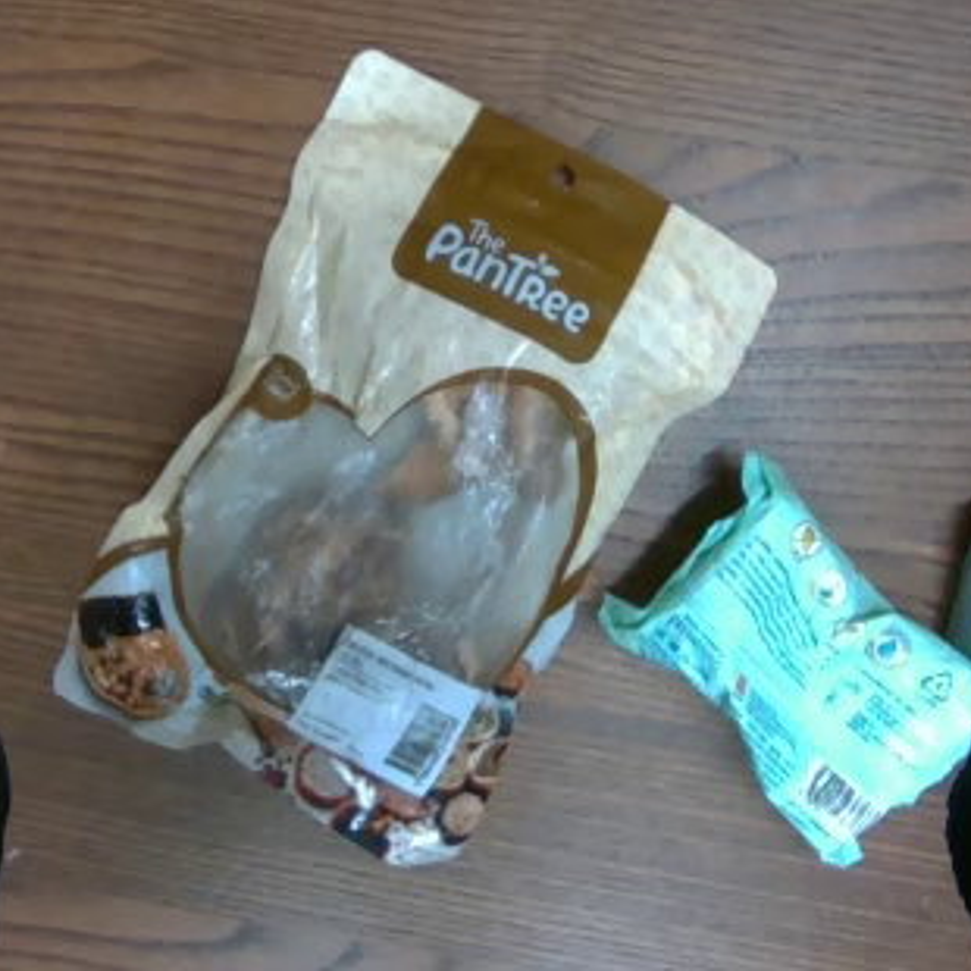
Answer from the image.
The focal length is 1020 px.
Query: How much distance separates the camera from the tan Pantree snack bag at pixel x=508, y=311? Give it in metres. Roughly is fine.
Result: 0.31 m
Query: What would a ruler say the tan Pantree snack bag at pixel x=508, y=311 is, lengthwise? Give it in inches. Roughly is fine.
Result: 9 in
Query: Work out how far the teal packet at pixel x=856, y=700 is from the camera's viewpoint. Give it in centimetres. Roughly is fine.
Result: 31 cm
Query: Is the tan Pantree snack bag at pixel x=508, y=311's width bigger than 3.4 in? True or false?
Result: true
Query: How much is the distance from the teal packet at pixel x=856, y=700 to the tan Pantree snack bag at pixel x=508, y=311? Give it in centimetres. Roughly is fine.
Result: 16 cm
